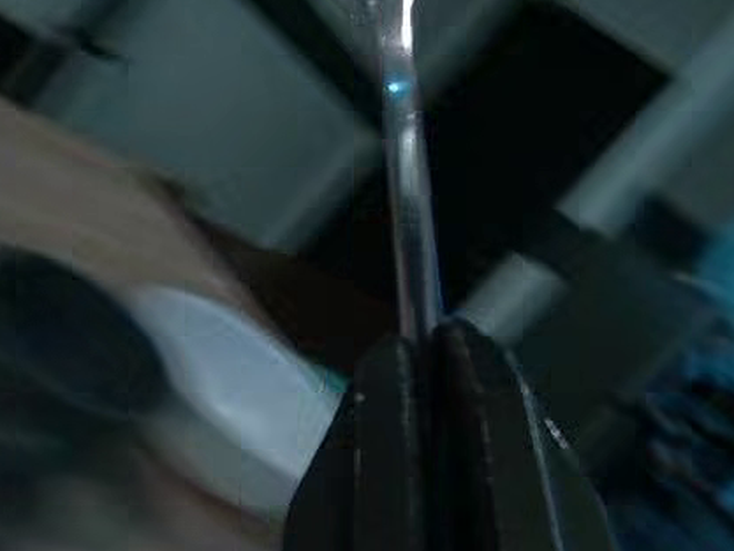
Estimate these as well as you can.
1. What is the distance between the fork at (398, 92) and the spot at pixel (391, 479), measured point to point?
6.8 cm
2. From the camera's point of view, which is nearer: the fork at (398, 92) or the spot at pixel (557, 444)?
the spot at pixel (557, 444)
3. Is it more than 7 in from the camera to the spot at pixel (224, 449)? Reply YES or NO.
YES
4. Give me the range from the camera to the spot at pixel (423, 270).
10.4 cm
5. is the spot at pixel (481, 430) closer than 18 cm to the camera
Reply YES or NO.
YES
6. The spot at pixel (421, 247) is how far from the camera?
10.6 cm
